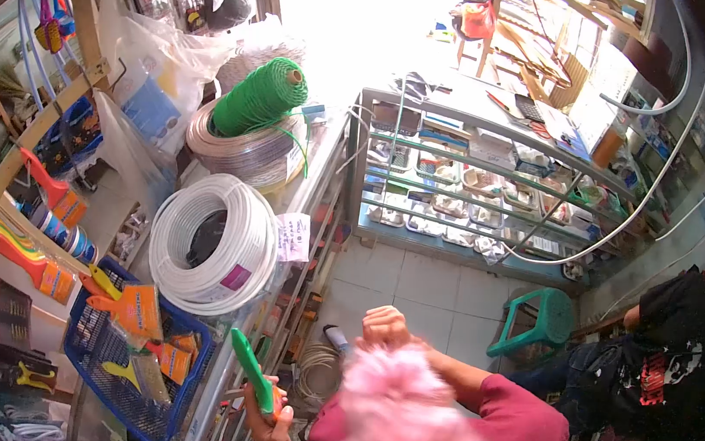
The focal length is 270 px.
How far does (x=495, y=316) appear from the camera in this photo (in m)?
1.392

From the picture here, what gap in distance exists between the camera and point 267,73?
0.388m

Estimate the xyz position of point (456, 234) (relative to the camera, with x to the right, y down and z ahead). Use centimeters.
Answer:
(64.9, 8.7, 156.4)

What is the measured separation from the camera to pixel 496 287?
1.411m

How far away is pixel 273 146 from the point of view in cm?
48.5

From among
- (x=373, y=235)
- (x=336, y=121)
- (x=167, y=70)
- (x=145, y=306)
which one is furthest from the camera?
(x=373, y=235)

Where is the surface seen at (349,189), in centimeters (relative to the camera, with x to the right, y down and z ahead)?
(-1.6, -14.3, 123.7)

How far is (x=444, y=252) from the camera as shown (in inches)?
60.99

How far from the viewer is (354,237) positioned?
1632 mm

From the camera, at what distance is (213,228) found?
426mm

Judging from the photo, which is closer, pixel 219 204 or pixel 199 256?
pixel 199 256

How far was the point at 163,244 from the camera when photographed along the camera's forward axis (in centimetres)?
38.5

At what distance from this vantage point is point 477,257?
154.2 cm

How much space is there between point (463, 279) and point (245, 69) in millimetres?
1513

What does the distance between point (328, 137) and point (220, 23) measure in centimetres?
46.4

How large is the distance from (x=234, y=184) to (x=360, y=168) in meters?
0.810

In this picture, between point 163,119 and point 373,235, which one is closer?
point 163,119

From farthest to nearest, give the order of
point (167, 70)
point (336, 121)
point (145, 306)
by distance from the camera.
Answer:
1. point (336, 121)
2. point (167, 70)
3. point (145, 306)

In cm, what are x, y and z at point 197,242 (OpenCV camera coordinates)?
(-28.0, 4.2, 42.1)

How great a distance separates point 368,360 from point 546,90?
14.335 feet

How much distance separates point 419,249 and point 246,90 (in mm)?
1341

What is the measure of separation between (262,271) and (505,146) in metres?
1.058
